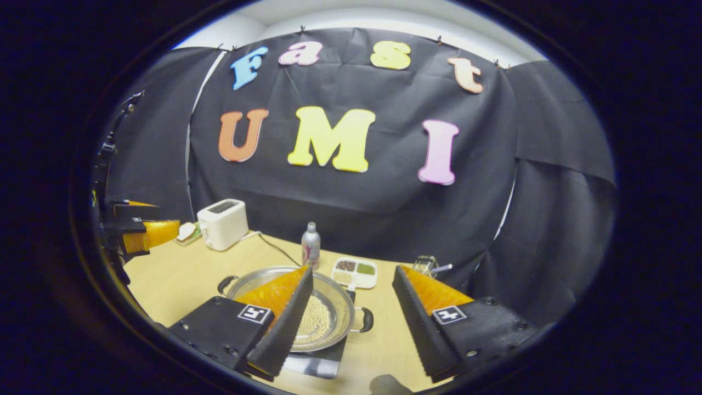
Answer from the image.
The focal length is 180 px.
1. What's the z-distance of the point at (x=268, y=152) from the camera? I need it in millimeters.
707
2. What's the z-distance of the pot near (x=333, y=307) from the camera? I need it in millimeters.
316
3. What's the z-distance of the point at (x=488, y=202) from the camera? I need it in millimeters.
611
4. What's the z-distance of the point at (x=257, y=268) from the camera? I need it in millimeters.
527
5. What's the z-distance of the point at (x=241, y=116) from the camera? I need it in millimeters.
668
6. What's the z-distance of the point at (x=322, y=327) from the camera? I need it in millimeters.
268
